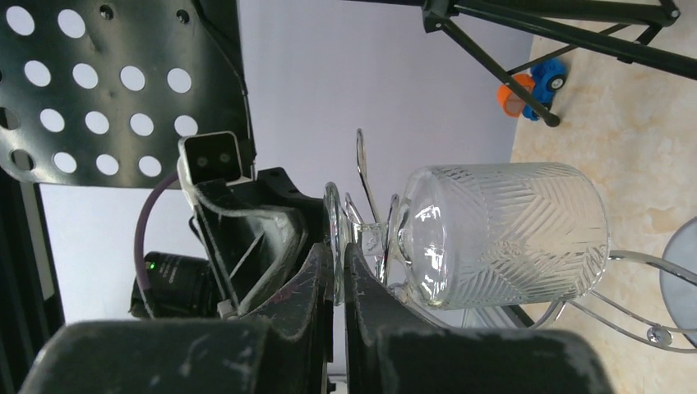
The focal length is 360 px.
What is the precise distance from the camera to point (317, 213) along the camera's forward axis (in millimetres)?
211

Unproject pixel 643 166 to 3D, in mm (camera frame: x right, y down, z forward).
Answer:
(339, -38, 403)

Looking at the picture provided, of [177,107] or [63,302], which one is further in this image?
[63,302]

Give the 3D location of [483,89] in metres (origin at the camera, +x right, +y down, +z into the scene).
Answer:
(0.264, -0.216, 0.693)

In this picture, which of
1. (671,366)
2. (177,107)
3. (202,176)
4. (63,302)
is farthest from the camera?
(63,302)

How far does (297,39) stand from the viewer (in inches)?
25.44

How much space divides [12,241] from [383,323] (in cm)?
250.3

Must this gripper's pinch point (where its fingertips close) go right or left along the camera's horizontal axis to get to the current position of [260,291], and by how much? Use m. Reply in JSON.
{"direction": "left", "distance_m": 0.044}

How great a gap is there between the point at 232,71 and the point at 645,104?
454 mm

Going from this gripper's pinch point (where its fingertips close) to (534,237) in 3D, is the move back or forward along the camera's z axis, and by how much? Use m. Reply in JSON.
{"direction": "back", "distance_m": 0.023}

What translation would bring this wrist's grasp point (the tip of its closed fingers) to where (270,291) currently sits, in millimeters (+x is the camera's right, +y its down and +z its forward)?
(-38, 30, 44)

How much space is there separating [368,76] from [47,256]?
2.360 m

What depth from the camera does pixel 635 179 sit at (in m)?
0.413

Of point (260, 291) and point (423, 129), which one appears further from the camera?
point (423, 129)

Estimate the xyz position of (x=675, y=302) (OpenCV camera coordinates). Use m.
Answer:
(0.321, 0.102, 0.346)

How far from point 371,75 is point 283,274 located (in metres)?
0.561

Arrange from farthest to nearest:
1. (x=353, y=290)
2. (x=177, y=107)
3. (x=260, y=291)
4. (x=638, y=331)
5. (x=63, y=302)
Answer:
(x=63, y=302) > (x=638, y=331) > (x=177, y=107) > (x=260, y=291) > (x=353, y=290)

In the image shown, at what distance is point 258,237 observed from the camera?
0.661ft

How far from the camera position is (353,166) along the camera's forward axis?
724mm

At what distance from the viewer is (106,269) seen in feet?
2.481

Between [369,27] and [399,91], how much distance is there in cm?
12.8

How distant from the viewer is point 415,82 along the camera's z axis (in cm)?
68.2

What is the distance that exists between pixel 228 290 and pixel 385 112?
0.544 metres

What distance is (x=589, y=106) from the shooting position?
19.16 inches

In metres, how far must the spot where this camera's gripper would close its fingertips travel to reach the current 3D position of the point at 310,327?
0.082

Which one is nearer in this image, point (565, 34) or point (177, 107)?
point (565, 34)

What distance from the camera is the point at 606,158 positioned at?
0.455 m
